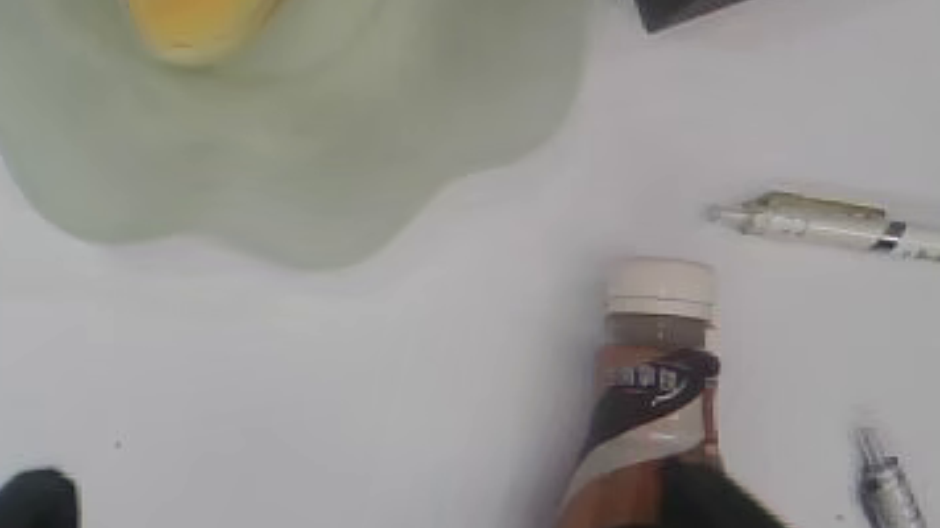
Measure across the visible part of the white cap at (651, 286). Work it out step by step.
Real size ~ 3.1 cm
Edges: (608, 283), (713, 292)
Size in pixels = sqrt((713 - 608)**2 + (292 - 283)**2) = 105 px
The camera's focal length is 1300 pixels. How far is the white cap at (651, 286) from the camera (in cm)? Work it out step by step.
Distance from the camera = focal length * real size / size in pixels = 1300 * 3.1 / 105 = 38.4 cm
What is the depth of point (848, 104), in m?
0.440
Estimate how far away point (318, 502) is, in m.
0.409
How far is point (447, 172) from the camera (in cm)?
37.4
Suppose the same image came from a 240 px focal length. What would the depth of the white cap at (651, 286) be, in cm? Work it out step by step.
Distance from the camera = focal length * real size / size in pixels = 240 * 3.1 / 105 = 7.1 cm
